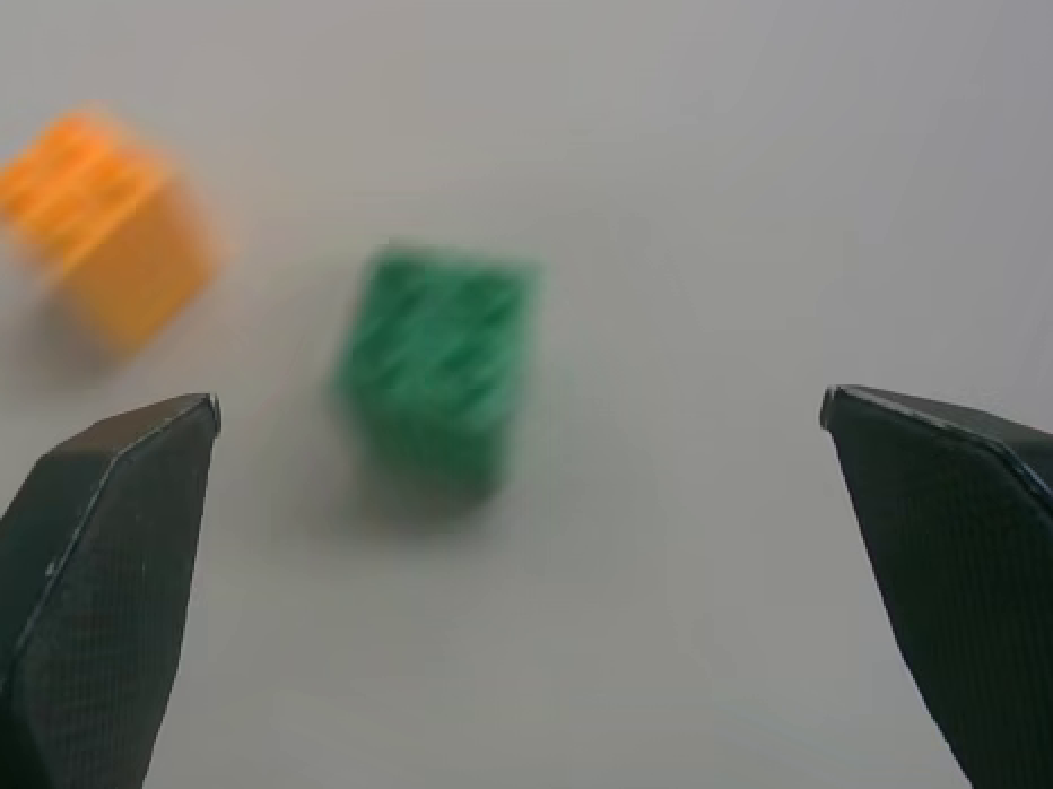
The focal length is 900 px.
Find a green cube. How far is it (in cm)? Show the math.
Location: (441, 360)
Edges: (343, 350), (520, 388)
Span in pixels = sqrt((520 - 343)**2 + (388 - 350)**2) = 181 px
True span ~ 3.3 cm
Distance = focal length * true span / span in pixels = 900 * 3.3 / 181 = 16.4 cm
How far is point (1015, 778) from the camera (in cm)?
6.9
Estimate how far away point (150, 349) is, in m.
0.209
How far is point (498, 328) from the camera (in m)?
0.159
